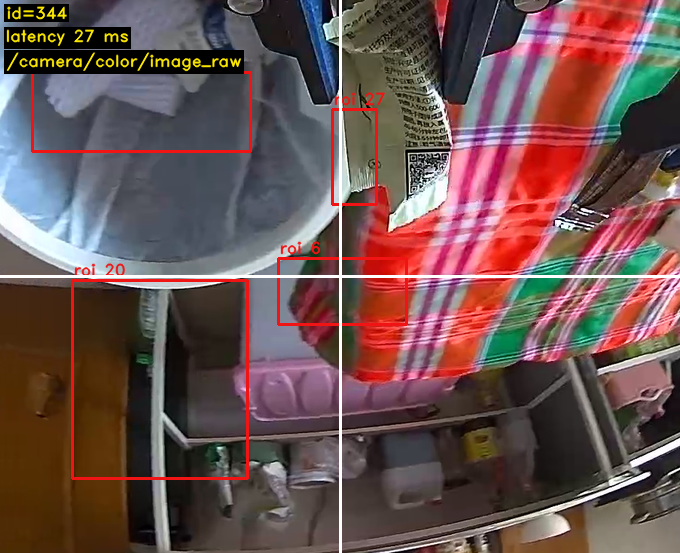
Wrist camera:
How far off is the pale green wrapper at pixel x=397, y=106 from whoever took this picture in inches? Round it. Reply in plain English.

The depth is 5 inches.

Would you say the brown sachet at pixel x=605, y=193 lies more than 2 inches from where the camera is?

yes

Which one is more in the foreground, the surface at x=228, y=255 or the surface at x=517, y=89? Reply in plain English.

The surface at x=517, y=89, by the look of it.

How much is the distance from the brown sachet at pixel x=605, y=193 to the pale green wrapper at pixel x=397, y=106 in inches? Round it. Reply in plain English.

Around 3 inches, point to point.

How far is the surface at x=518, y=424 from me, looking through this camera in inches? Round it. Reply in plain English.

Maybe 49 inches.

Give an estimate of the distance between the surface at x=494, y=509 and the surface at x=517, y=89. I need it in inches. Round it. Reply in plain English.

approx 49 inches

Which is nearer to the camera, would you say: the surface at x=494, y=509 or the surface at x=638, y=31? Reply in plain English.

The surface at x=638, y=31 is nearer.

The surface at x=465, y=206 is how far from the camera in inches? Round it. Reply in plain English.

Maybe 10 inches.

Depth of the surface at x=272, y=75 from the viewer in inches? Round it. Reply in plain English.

The depth is 12 inches.

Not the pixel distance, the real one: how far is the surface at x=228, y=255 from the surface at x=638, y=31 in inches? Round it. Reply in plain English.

It's about 11 inches.

